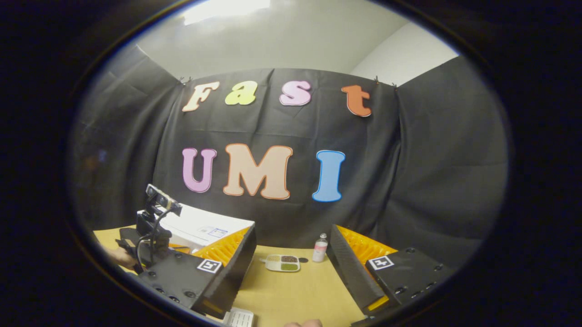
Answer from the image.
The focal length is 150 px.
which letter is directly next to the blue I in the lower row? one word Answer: M
What's the depth of point <298, 255> in this frame, in centimetres? Answer: approx. 66.6 centimeters
Report the depth value at the small bottle at <320, 248>. (in centimetres) Answer: approx. 59.0 centimeters
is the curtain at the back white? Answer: No, it's black.
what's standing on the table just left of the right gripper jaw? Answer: a small bottle
Find out if point <269, 69> is farther than 60 centimeters from the camera
Reply YES or NO. Answer: YES
